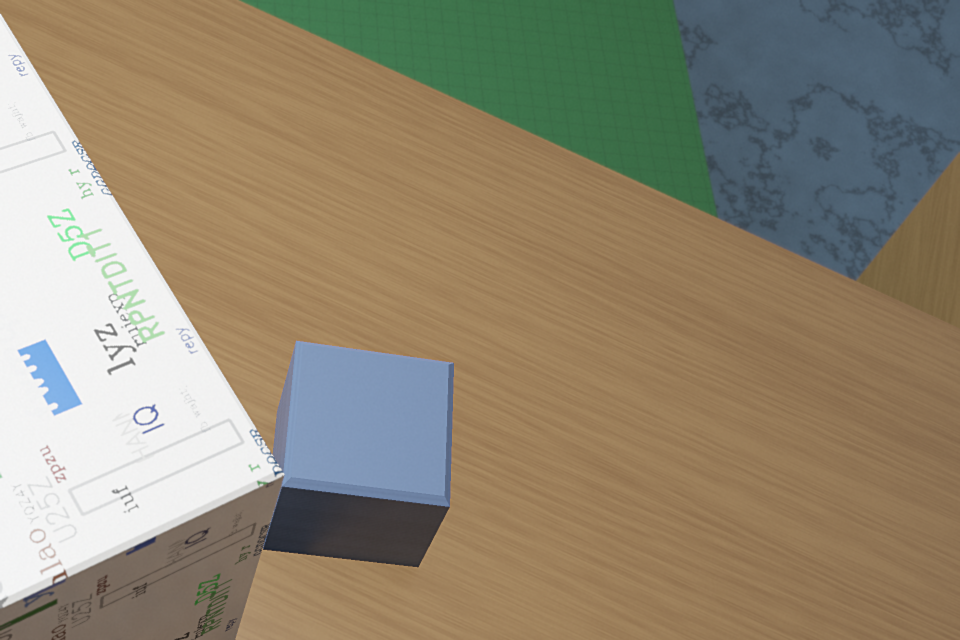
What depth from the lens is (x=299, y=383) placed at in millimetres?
276

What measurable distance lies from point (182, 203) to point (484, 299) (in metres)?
0.069

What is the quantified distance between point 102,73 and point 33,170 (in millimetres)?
117

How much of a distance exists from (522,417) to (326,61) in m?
0.101

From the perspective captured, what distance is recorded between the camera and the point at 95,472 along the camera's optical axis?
0.678 ft

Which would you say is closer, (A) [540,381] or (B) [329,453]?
(B) [329,453]

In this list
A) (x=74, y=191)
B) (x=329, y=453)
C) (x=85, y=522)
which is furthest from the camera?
(x=329, y=453)

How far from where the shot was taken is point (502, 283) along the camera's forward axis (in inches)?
13.25

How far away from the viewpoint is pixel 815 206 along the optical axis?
2105 mm

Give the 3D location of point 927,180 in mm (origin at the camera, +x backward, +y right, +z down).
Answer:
(-2185, 645, -201)

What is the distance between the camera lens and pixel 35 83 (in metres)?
0.239

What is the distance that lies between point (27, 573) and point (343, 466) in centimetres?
8.0

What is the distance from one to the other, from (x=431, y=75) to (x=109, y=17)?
0.866 metres

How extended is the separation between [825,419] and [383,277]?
0.339 feet

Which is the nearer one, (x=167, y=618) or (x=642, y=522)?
(x=167, y=618)

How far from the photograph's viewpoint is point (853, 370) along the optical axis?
34.7cm

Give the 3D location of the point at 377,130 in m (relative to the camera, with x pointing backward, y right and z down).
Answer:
(-0.351, -0.024, -0.044)

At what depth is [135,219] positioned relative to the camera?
322 mm

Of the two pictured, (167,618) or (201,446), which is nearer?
(201,446)

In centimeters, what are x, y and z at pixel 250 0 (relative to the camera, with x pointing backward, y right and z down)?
(-120.2, -18.2, -25.3)

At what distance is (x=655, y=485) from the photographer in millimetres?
318

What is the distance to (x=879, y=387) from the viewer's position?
34.7 centimetres

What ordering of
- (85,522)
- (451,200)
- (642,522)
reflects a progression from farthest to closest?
(451,200)
(642,522)
(85,522)
